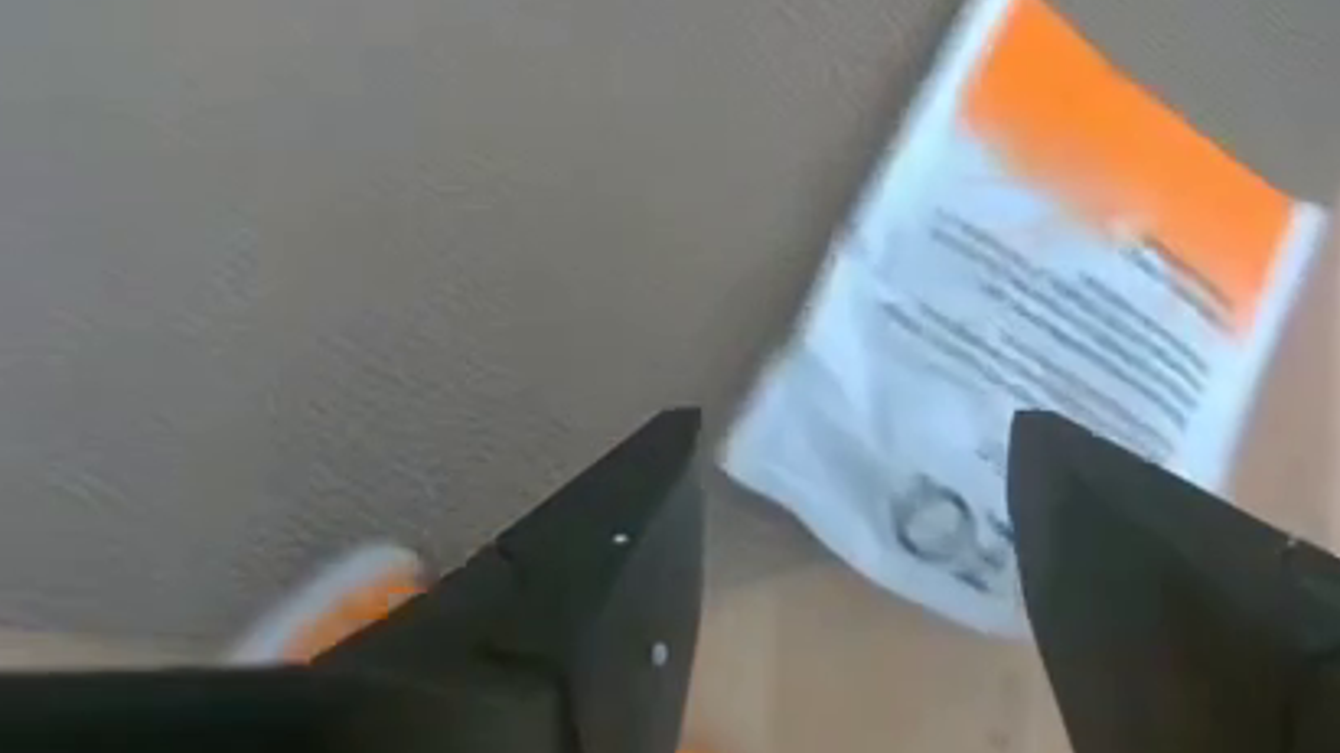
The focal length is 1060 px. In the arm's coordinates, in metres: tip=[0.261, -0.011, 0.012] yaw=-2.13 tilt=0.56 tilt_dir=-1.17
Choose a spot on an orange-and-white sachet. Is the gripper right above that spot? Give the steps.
Orange-and-white sachet: pixel (1048, 285)
Spot straight below the gripper: (787, 435)
Error right in the picture ≈ 0.037 m
Error up in the picture ≈ 0.020 m
Picture right, in the arm's axes = (cos(yaw), sin(yaw)) = (cos(-2.13), sin(-2.13)) = (-0.531, -0.848)
Picture up, in the arm's axes = (-sin(yaw), cos(yaw)) = (0.848, -0.531)
Move = error right * picture right + error up * picture up = 0.037 * (-0.531, -0.848) + 0.020 * (0.848, -0.531) = (-0.003, -0.042) m
Target = tip + move = (0.261, -0.011) + (-0.003, -0.042) = (0.258, -0.053) m
Distance to move = sqrt((-0.003)^2 + (-0.042)^2) = 0.042 m
Lined up (within 0.02 m)? 0.042 >= 0.02, so no
